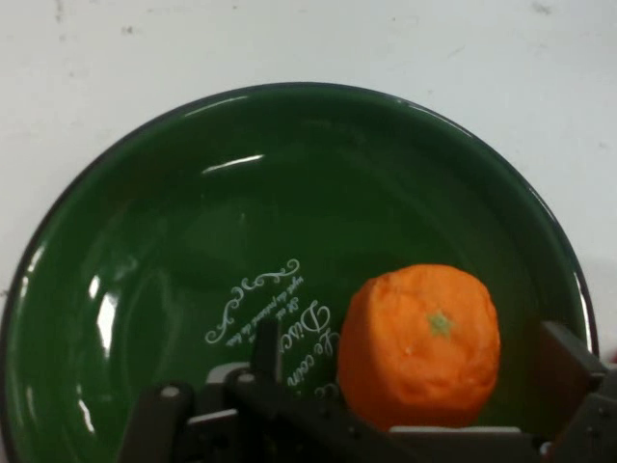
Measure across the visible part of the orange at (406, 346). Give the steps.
Real span ≈ 5.9 cm
Opposite edges: (338, 349), (499, 343)
Span in pixels = √((499 - 338)² + (349 - 343)²) = 161 px
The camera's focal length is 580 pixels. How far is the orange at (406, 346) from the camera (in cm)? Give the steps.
Distance = focal length · real span / span in pixels = 580 · 5.9 / 161 = 21.3 cm
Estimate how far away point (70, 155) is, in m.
0.29
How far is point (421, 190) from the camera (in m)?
0.27
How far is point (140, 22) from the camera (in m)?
0.33
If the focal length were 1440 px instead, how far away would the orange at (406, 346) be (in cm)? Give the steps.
Distance = focal length · real span / span in pixels = 1440 · 5.9 / 161 = 52.8 cm
